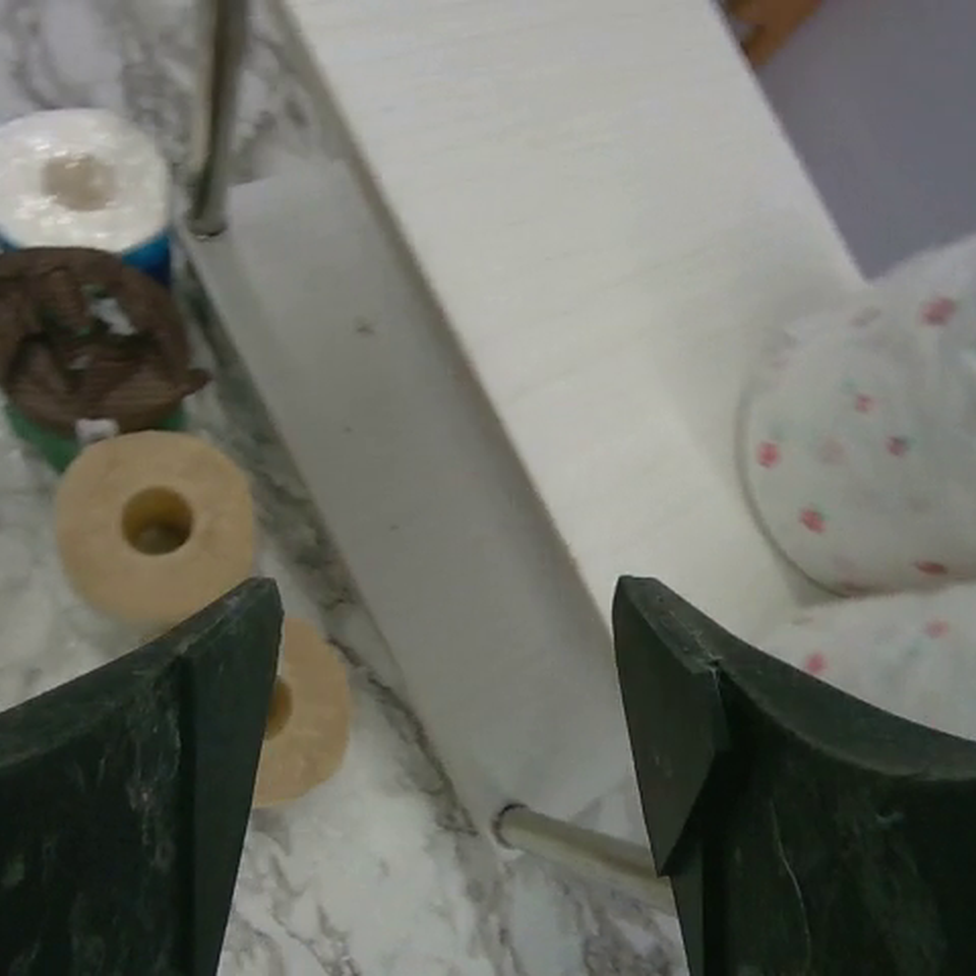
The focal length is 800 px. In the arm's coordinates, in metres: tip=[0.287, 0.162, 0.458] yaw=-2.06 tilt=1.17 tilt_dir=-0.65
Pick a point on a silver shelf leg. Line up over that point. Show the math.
Silver shelf leg: at (613, 863)
Going straight down, the gripper lands at: (240, 677)
Offset right in the image ≈ 0.162 m
Offset up in the image ≈ -0.096 m
Image right, in the arm's axes = (cos(yaw), sin(yaw)) = (cos(-2.06), sin(-2.06)) = (-0.470, -0.883)
Image up, in the arm's axes = (-sin(yaw), cos(yaw)) = (0.883, -0.470)
Move = offset right × image right + offset up × image up = 0.162 × (-0.470, -0.883) + (-0.096) × (0.883, -0.470) = (-0.161, -0.098) m
New position = tip + move = (0.287, 0.162) + (-0.161, -0.098) = (0.126, 0.064) m
Length of the move = √((-0.161)² + (-0.098)²) = 0.188 m
Lined up already (within 0.02 m)? 0.188 ≥ 0.02, so no
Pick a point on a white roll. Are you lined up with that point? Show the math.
White roll: at (938, 425)
Going straight down, the gripper lands at: (240, 677)
Offset right in the image ≈ 0.149 m
Offset up in the image ≈ 0.053 m
Image right, in the arm's axes = (cos(yaw), sin(yaw)) = (cos(-2.06), sin(-2.06)) = (-0.470, -0.883)
Image up, in the arm's axes = (-sin(yaw), cos(yaw)) = (0.883, -0.470)
Move = offset right × image right + offset up × image up = 0.149 × (-0.470, -0.883) + 0.053 × (0.883, -0.470) = (-0.023, -0.156) m
New position = tip + move = (0.287, 0.162) + (-0.023, -0.156) = (0.264, 0.006) m
Length of the move = √((-0.023)² + (-0.156)²) = 0.158 m
Lined up (within 0.02 m)? 0.158 ≥ 0.02, so no
